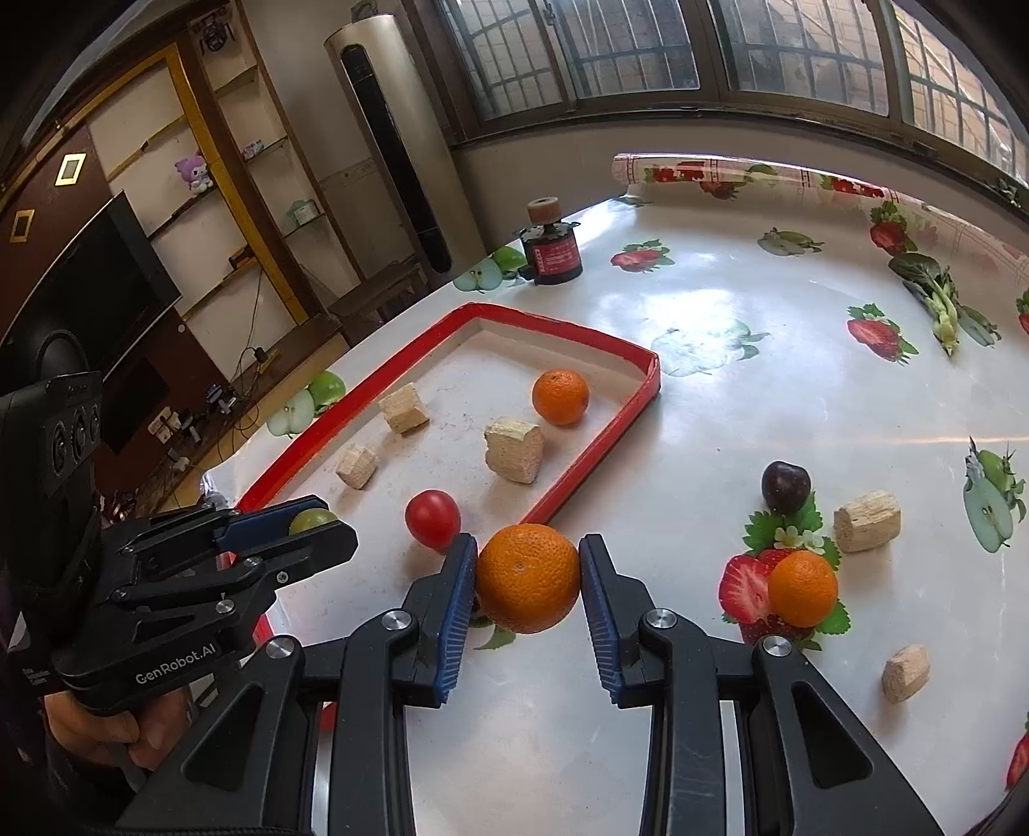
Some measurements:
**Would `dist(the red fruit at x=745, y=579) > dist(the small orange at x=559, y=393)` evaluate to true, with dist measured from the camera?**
no

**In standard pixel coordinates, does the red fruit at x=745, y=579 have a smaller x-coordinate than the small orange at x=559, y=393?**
no

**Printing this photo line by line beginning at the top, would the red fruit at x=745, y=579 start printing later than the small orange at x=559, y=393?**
yes

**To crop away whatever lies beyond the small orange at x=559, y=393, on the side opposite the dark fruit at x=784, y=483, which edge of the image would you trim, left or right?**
left

